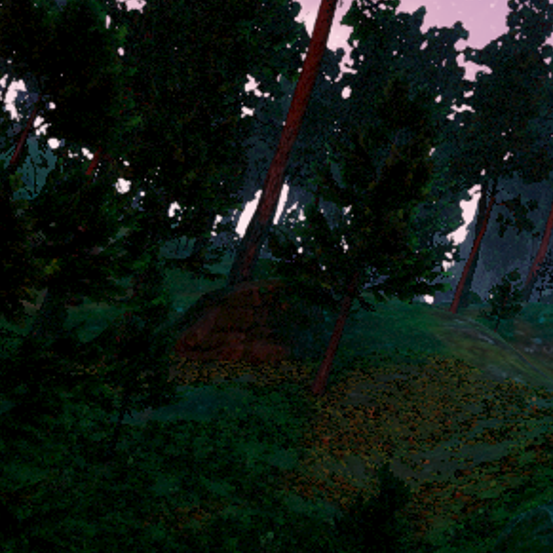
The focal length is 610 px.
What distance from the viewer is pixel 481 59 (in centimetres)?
7029

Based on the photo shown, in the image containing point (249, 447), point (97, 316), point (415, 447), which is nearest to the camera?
point (249, 447)

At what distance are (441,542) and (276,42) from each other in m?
40.7

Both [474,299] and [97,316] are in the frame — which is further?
[474,299]

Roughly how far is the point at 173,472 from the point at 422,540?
8044 millimetres

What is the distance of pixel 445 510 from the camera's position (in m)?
19.9

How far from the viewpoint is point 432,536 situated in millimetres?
18441

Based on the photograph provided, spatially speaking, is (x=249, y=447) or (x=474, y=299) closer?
(x=249, y=447)

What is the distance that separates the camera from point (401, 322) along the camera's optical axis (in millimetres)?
44943

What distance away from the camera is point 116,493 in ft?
56.8

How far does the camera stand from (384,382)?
33.2 meters

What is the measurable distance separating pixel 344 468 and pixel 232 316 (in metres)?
15.9

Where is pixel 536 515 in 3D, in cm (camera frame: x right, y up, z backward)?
(557, -517, -1297)

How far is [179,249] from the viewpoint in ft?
249

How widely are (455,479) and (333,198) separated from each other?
15.6 meters

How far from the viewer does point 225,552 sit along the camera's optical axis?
14040 millimetres

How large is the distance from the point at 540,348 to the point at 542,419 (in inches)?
1232

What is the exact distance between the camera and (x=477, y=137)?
178 ft

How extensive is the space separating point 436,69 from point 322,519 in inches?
2648

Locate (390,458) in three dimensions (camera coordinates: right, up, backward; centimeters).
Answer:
(470, -763, -2500)

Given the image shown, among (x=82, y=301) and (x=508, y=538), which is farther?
(x=82, y=301)

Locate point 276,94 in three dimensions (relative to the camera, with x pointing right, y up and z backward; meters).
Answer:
(-0.08, 19.50, -66.65)

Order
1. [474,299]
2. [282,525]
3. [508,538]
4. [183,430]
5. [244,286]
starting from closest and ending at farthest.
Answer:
[508,538]
[282,525]
[183,430]
[244,286]
[474,299]
